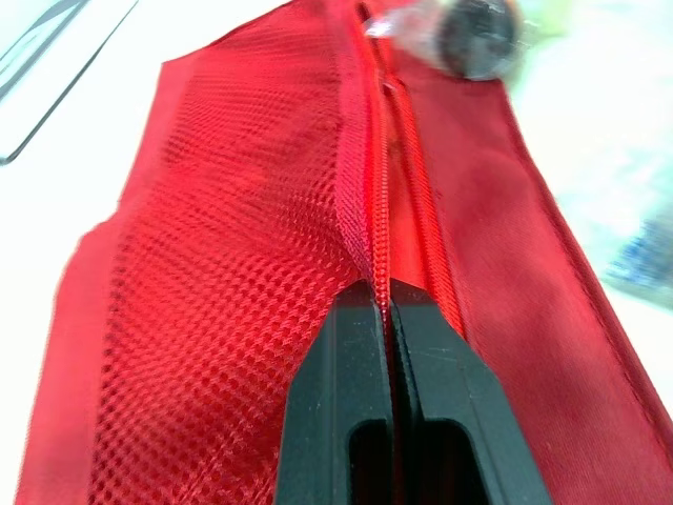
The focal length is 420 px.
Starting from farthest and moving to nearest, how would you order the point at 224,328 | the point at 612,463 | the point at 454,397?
the point at 224,328
the point at 612,463
the point at 454,397

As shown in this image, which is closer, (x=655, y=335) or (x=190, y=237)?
(x=655, y=335)

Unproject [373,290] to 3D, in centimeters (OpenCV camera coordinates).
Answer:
(0.7, 0.7, 8.1)

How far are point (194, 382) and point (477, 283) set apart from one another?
0.267 feet

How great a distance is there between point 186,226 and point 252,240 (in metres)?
0.036

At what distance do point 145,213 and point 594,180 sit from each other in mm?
167

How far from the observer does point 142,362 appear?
5.01 inches

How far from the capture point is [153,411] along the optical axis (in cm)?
11.6

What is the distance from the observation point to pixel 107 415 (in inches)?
4.94

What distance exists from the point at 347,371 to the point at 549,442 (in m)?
0.055

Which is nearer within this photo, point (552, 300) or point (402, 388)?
point (402, 388)

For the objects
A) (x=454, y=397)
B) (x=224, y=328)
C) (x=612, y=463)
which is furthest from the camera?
(x=224, y=328)

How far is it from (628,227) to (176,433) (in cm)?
14.4

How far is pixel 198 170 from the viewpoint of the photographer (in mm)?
172

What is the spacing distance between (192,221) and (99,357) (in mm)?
56

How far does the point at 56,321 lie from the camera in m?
0.160

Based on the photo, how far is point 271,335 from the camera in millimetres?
107

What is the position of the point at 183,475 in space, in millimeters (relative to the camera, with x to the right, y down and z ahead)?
(-39, 56, 103)

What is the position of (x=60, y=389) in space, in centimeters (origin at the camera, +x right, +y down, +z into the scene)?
(-9.7, 4.8, 14.3)

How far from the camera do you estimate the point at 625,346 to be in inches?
3.85

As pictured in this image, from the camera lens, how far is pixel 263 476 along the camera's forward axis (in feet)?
0.303

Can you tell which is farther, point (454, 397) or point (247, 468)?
point (247, 468)

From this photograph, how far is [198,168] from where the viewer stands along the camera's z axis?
0.172m
